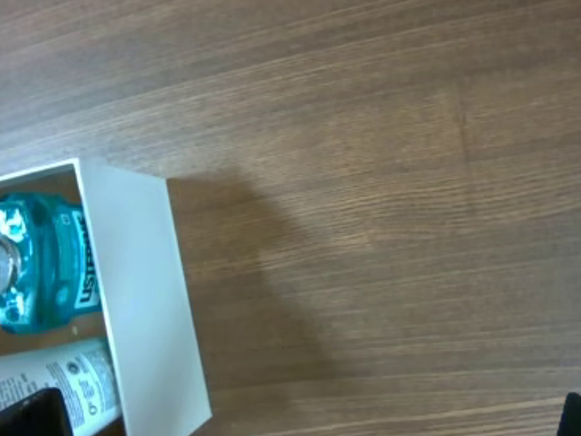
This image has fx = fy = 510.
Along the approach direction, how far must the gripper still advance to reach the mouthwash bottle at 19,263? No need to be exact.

15 cm

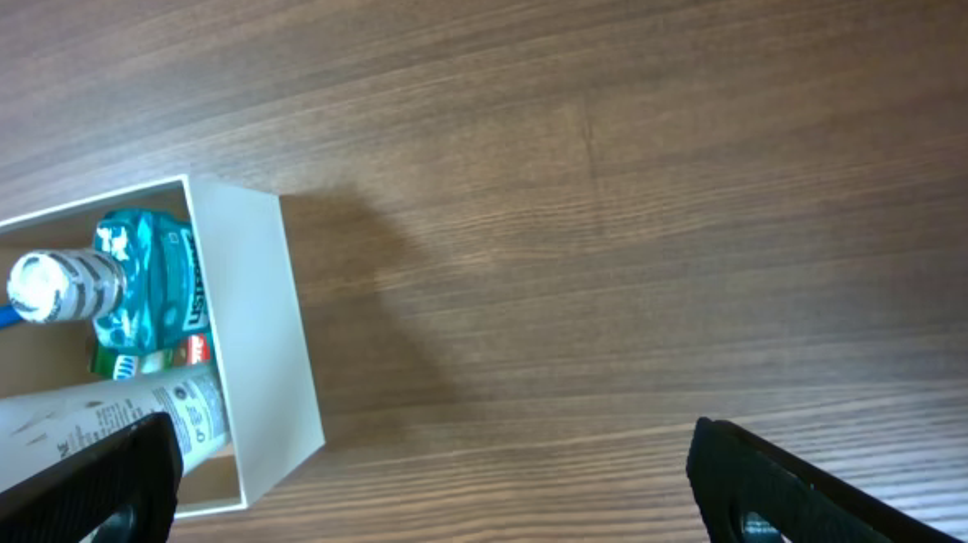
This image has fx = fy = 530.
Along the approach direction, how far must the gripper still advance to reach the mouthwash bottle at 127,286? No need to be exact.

15 cm

